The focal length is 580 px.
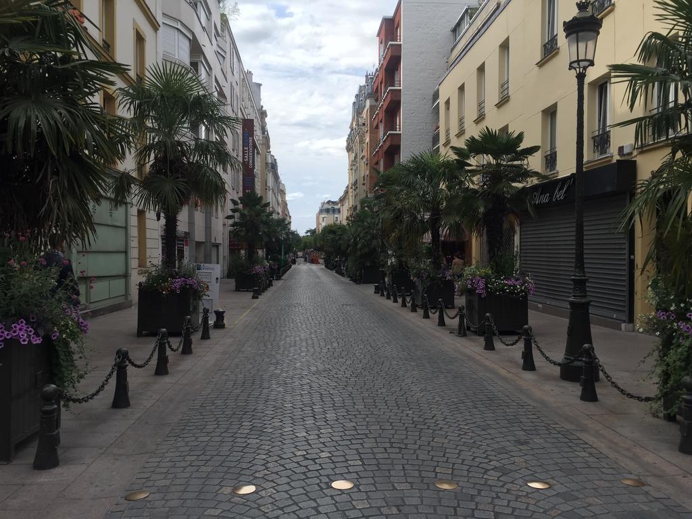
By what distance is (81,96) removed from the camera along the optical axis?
594cm

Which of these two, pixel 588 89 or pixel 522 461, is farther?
pixel 588 89

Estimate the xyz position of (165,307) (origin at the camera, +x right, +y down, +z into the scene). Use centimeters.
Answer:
(-366, 97, 1179)

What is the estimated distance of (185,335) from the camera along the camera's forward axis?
10.0m

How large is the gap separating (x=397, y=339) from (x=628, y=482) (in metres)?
7.73

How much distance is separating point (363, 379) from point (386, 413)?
1785 mm

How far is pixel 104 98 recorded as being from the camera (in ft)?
54.7

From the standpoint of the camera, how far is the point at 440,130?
29734mm

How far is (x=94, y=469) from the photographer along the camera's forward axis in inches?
184

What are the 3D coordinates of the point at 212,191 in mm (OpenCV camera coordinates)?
(-2825, -1438, 12266)

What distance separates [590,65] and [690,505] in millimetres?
5962

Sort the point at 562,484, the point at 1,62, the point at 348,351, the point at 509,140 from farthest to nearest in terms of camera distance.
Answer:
the point at 509,140 → the point at 348,351 → the point at 1,62 → the point at 562,484

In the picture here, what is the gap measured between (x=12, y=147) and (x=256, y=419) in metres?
3.68

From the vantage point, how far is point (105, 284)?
16.5m

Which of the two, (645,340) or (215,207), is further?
(215,207)

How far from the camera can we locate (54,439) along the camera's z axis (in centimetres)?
463

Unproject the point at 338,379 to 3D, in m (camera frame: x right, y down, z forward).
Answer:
(-0.11, 1.66, 8.01)

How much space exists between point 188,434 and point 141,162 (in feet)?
26.6

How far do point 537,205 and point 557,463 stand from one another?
44.6 feet

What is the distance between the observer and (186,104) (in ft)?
38.7

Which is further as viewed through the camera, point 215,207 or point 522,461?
point 215,207

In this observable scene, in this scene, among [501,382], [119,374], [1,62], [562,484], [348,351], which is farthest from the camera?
[348,351]

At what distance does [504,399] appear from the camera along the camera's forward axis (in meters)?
7.07
